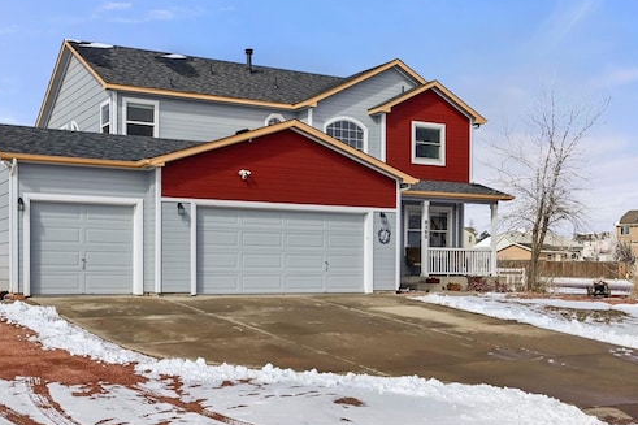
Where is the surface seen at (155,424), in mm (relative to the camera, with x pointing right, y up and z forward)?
(-1605, -2075, 7449)

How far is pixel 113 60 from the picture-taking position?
23490 millimetres

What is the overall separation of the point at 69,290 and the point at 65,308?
220 centimetres

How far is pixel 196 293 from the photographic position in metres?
18.2

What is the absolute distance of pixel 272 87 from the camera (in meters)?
25.4

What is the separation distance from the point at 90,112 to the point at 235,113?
453 cm

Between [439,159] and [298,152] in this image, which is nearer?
[298,152]

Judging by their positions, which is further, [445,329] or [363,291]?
[363,291]

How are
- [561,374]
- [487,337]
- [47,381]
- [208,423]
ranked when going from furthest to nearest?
[487,337] → [561,374] → [47,381] → [208,423]

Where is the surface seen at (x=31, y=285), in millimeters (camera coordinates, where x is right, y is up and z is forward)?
(-6259, -1584, 16495)

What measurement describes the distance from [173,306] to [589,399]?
9023 mm

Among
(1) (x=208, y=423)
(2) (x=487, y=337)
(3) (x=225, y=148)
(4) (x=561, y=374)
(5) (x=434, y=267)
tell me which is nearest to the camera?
(1) (x=208, y=423)

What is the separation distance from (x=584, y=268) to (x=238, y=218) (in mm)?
35764

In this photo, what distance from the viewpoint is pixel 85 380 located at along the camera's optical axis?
921cm

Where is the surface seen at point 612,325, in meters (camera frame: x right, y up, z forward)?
(6.06, -2.33, 15.61)

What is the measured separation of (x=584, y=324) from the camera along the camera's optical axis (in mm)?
15583

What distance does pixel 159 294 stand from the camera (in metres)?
17.6

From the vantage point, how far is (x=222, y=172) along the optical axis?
1857 centimetres

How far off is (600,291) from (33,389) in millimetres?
18725

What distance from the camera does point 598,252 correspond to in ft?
233

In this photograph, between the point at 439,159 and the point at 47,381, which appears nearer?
the point at 47,381

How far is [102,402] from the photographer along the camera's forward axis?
27.0ft

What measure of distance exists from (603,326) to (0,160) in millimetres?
13552
